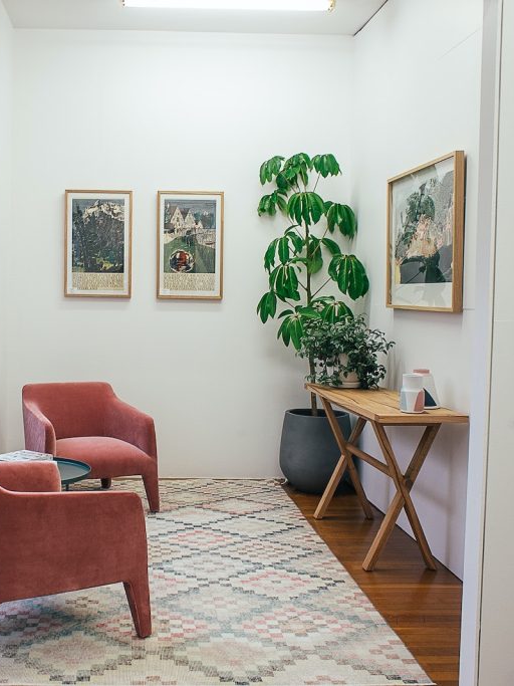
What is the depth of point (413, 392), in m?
3.883
